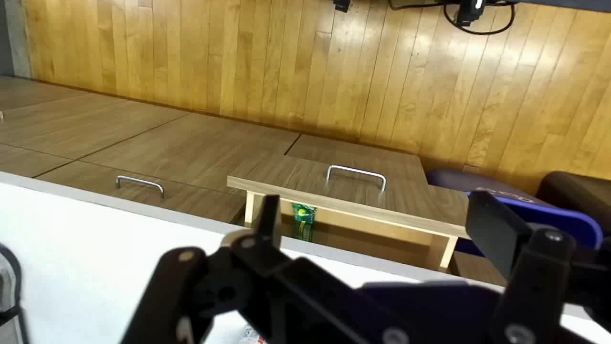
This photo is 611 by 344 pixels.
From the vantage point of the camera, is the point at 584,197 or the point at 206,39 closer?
the point at 584,197

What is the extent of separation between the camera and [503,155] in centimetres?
127.2

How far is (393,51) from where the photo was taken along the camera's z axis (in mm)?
1241

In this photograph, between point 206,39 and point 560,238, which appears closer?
point 560,238

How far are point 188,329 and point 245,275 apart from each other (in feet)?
0.085

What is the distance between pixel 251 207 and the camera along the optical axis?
2.052 feet

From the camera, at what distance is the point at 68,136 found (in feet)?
3.206

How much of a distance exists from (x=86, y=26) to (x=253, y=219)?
1283 millimetres

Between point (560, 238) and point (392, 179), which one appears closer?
point (560, 238)

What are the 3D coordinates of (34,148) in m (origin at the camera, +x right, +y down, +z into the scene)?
(-0.678, -0.057, 0.869)

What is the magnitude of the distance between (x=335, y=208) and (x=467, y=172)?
0.906 metres

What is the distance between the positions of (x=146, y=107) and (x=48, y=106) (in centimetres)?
30.9

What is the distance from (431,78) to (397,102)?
0.139 m

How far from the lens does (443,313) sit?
0.088 meters

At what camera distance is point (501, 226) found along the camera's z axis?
0.438 ft

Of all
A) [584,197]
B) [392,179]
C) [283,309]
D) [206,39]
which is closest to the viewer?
[283,309]

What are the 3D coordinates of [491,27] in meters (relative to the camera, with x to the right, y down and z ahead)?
(0.597, -0.469, 1.142)

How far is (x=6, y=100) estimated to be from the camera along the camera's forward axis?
47.31 inches

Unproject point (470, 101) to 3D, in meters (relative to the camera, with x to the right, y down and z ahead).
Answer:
(0.576, -0.250, 1.243)

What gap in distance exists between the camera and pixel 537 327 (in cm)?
7.2

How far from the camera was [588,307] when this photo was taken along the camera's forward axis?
0.379ft

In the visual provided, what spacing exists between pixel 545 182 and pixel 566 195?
0.128m

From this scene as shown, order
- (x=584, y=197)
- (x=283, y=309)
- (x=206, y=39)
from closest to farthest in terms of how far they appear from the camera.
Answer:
1. (x=283, y=309)
2. (x=584, y=197)
3. (x=206, y=39)
